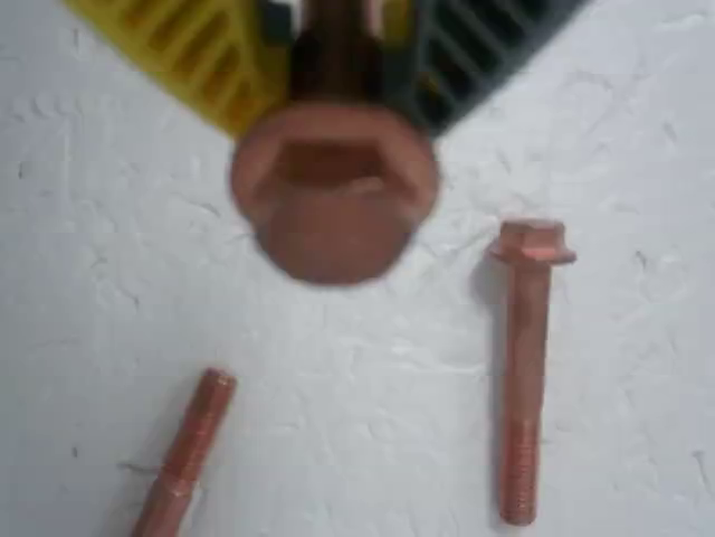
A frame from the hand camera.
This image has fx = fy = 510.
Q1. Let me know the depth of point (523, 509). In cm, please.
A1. around 22.1 cm

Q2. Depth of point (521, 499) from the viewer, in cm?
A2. around 22.1 cm

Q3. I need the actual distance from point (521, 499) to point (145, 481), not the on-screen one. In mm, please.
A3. around 181 mm

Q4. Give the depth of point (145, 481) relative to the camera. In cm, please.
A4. around 25.7 cm

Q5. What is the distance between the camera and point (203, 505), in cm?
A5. around 25.2 cm

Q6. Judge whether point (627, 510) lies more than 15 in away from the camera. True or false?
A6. false

